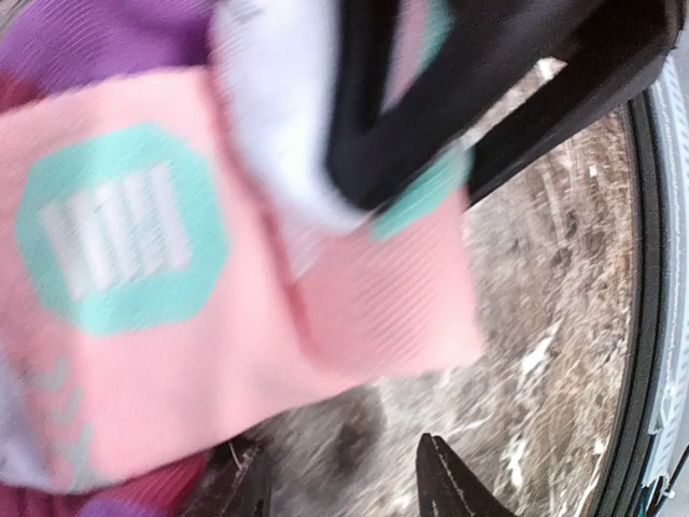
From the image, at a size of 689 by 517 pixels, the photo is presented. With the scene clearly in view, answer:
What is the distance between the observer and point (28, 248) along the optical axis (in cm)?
6.2

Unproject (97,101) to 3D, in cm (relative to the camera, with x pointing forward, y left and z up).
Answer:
(6.7, 5.4, 3.6)

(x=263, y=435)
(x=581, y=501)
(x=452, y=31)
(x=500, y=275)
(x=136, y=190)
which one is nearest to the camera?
(x=452, y=31)

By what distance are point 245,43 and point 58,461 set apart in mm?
103

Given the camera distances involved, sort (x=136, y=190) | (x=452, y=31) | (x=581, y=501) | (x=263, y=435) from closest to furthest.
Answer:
1. (x=452, y=31)
2. (x=136, y=190)
3. (x=263, y=435)
4. (x=581, y=501)

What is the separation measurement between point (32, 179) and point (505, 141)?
0.106 metres

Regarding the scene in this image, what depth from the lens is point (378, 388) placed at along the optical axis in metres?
0.107

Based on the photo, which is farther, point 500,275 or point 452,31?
point 500,275

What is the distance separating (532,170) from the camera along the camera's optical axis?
12.8 centimetres

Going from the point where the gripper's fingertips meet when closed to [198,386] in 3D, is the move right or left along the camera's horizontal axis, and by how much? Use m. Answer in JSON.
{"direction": "left", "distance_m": 0.033}

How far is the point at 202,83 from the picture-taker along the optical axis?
7.2 centimetres

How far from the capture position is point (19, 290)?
61 millimetres

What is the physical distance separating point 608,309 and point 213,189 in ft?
0.586

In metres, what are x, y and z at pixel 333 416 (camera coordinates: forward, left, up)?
(0.103, 0.001, -0.046)

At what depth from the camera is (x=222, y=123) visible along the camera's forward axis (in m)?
0.070

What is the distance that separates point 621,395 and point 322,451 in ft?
0.565

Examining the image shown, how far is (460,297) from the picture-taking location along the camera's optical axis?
0.074m

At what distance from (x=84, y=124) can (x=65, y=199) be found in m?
0.017

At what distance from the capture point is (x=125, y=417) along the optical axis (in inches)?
2.74

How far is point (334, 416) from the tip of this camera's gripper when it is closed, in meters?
0.013

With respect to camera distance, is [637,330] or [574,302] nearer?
[574,302]

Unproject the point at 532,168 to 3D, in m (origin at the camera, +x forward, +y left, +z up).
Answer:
(0.128, -0.077, 0.036)

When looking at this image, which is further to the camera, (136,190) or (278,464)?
(278,464)

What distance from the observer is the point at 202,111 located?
0.070 metres

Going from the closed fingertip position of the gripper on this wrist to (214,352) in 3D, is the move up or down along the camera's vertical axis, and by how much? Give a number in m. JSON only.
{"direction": "up", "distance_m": 0.034}

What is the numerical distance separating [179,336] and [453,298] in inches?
2.30

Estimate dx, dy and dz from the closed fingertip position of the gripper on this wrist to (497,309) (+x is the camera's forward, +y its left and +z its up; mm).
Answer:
(29, -55, 37)
